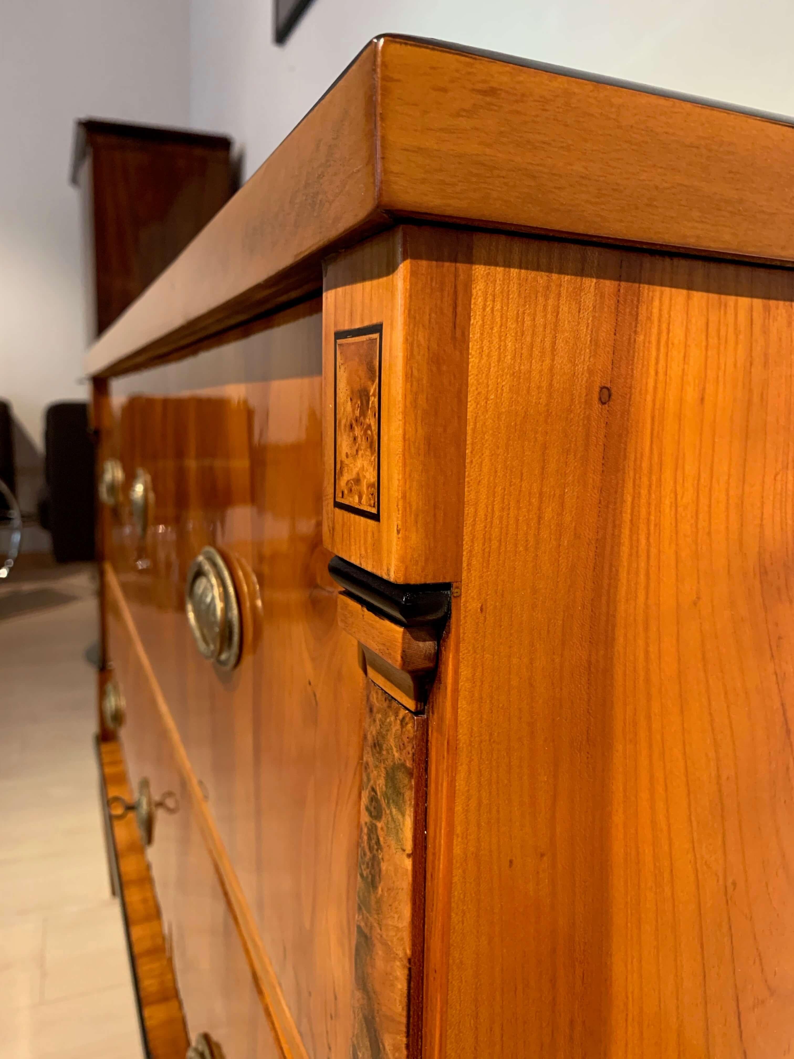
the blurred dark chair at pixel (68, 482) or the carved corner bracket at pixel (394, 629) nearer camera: the carved corner bracket
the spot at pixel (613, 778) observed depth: 422 millimeters
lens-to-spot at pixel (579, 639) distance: 402 millimeters
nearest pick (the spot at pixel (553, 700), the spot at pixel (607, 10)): the spot at pixel (553, 700)
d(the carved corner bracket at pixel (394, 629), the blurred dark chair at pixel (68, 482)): 3390 millimeters
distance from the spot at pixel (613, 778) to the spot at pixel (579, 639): 62 millimeters
